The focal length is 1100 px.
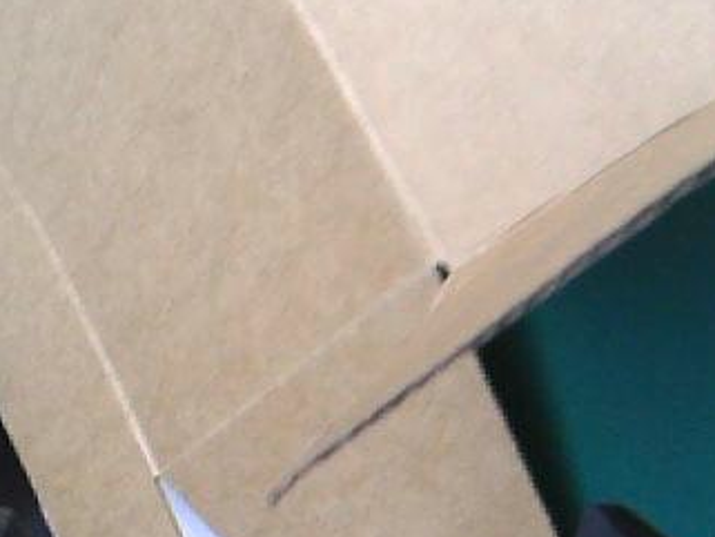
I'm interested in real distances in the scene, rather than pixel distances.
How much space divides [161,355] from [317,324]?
7.6 centimetres

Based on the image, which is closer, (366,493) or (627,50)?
(627,50)

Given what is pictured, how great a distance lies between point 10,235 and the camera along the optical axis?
0.380 m

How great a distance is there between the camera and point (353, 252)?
25.7cm

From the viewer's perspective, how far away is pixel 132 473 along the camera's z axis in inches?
14.42

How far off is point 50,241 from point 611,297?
8.22 inches

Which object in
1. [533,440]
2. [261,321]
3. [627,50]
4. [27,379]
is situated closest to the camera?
[627,50]

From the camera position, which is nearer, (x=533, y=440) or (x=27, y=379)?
(x=533, y=440)

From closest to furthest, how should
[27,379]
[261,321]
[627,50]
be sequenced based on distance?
[627,50], [261,321], [27,379]

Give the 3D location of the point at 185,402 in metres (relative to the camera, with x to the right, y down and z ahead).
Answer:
(-0.052, 0.040, 0.328)

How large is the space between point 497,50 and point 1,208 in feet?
0.737

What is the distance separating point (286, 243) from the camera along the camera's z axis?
0.894 ft

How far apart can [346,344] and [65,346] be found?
147 mm

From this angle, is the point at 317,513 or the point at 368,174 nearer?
the point at 368,174

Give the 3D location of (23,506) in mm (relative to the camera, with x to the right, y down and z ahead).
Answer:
(-137, 98, 442)

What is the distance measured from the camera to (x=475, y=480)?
24.9cm

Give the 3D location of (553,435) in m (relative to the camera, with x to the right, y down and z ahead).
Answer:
(0.041, 0.036, 0.237)

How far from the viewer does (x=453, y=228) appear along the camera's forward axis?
0.767 feet

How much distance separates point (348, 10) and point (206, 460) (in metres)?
0.152

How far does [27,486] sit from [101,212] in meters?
0.169

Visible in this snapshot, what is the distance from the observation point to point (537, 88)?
211mm

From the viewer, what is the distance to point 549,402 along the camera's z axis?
235mm

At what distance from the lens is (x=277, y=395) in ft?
0.960
